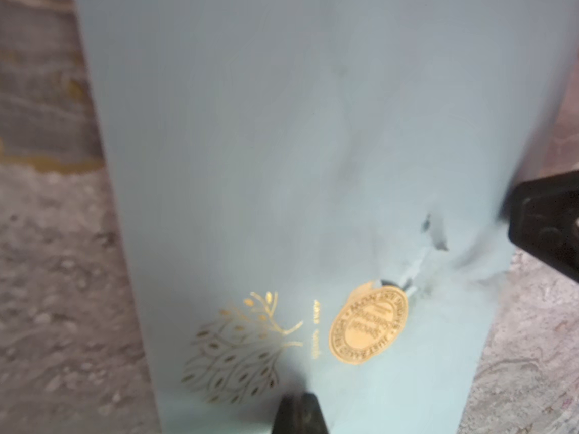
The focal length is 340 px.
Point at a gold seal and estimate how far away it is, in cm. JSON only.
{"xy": [369, 324], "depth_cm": 9.7}
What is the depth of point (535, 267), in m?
0.123
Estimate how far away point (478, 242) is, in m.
0.103
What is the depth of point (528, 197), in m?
0.090
